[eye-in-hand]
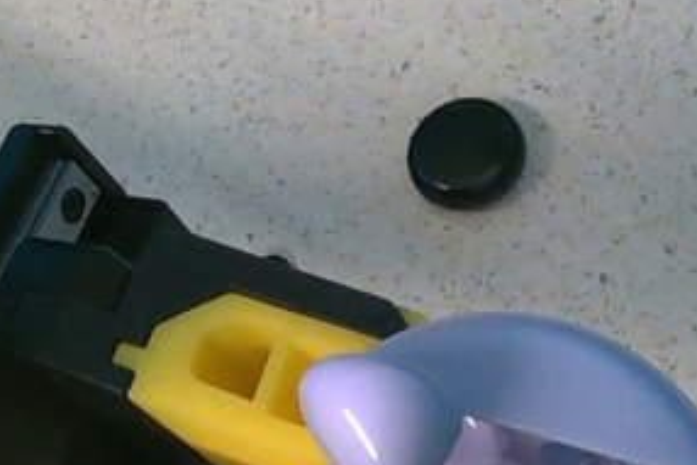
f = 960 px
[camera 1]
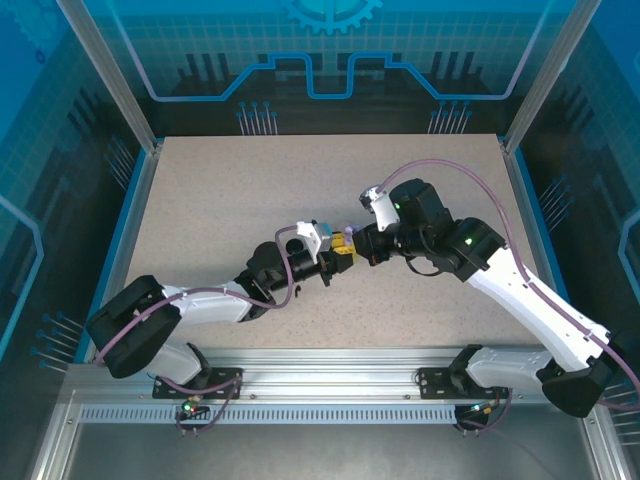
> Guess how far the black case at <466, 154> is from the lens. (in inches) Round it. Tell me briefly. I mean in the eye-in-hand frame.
15 inches from the camera.
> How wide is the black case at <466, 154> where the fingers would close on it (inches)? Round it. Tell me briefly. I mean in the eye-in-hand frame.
Just about 2 inches.
